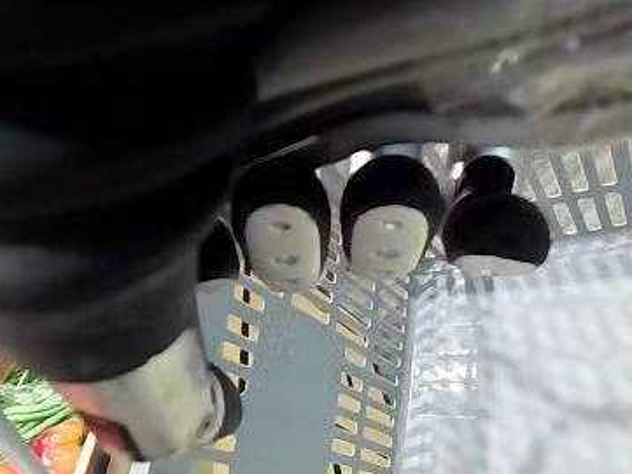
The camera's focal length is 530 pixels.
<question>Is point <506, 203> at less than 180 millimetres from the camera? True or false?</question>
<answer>True</answer>
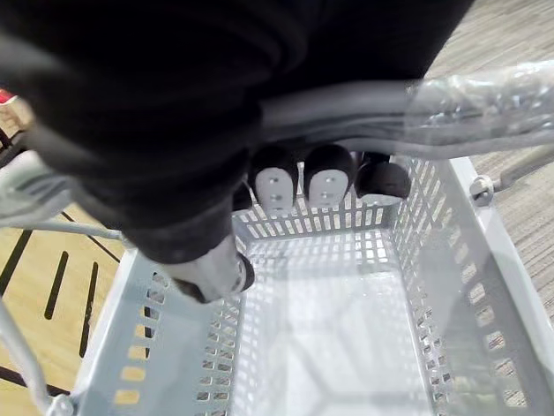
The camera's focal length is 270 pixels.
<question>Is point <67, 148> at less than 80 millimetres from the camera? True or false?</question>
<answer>True</answer>
